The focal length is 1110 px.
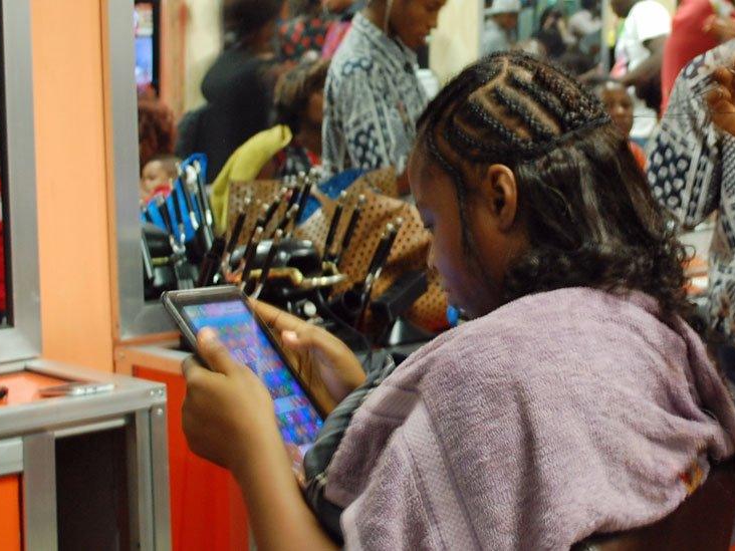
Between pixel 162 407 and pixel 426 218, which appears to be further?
pixel 162 407

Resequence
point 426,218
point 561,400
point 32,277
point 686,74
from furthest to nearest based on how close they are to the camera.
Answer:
point 32,277 > point 686,74 > point 426,218 > point 561,400

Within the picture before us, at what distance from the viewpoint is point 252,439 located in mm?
1123

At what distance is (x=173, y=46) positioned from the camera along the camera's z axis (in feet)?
8.27

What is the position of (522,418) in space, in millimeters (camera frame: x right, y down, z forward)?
(134, 123, 968)

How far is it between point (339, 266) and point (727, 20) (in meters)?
1.44

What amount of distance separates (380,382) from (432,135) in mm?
275

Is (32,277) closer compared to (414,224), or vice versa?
(32,277)

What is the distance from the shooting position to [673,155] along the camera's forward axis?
2.36 meters

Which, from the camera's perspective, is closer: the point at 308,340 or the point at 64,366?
the point at 308,340

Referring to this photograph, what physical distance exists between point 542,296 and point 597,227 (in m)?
0.11

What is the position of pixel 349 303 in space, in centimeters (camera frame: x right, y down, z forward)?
(-4, 7, 261)

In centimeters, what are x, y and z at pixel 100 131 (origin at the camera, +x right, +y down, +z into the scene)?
(-59, -32, 243)

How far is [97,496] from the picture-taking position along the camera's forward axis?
2.09 meters

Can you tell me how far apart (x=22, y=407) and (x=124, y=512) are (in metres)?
0.34

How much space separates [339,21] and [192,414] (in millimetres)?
1847

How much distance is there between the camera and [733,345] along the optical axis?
239 cm

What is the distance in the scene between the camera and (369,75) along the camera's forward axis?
9.53 ft

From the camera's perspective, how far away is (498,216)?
3.73ft

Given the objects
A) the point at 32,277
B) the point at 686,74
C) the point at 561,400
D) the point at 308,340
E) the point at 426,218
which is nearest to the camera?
the point at 561,400

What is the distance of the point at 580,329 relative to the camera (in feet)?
3.38

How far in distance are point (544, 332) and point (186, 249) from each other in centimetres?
166

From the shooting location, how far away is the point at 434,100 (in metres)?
1.21
